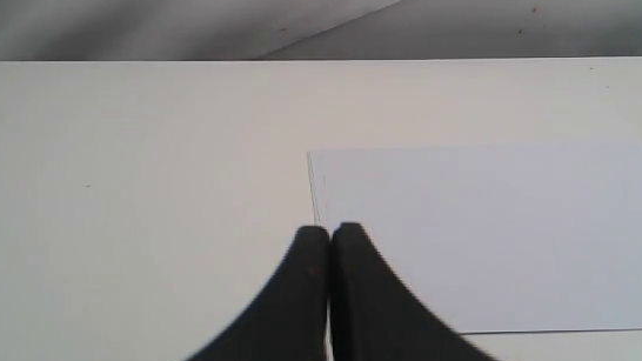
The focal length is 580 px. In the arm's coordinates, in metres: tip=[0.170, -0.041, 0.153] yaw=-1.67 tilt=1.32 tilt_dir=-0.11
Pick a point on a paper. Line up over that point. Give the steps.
Paper: at (503, 233)
Where the gripper would land: below the image
Gap right in the image ≈ 0.148 m
Gap up in the image ≈ 0.254 m
Image right, in the arm's axes = (cos(yaw), sin(yaw)) = (cos(-1.67), sin(-1.67)) = (-0.099, -0.995)
Image up, in the arm's axes = (-sin(yaw), cos(yaw)) = (0.995, -0.099)
Move = gap right × image right + gap up × image up = 0.148 × (-0.099, -0.995) + 0.254 × (0.995, -0.099) = (0.238, -0.172) m
Target = tip + move = (0.170, -0.041) + (0.238, -0.172) = (0.408, -0.213) m
Distance to move = √(0.238² + (-0.172)²) = 0.294 m
Lined up before moving (within 0.02 m)? 0.294 ≥ 0.02, so no
